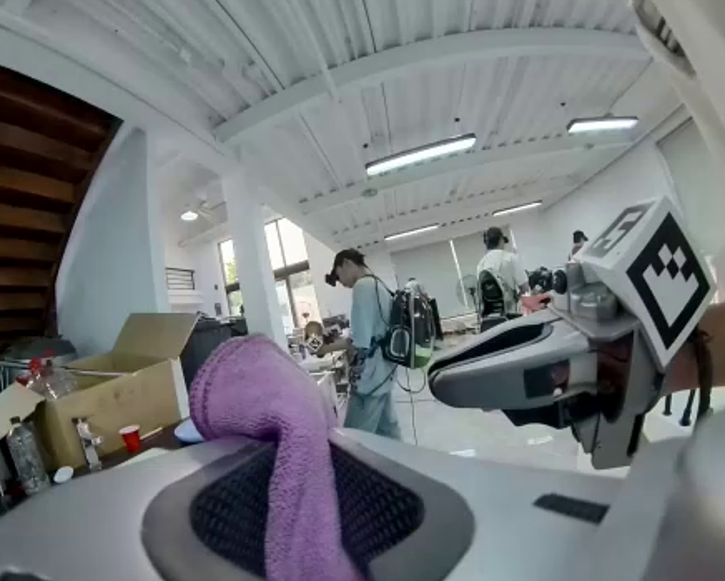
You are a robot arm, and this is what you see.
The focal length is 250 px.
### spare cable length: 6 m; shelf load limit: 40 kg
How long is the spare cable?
6 m

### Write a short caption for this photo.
A purple cloth hangs in front of the camera while people work in a bright white room.

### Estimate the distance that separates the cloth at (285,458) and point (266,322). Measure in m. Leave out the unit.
1.93

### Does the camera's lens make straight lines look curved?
Yes, it's a wide-angle view.

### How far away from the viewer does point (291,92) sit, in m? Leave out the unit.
1.57

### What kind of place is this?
A large indoor workspace or lab.

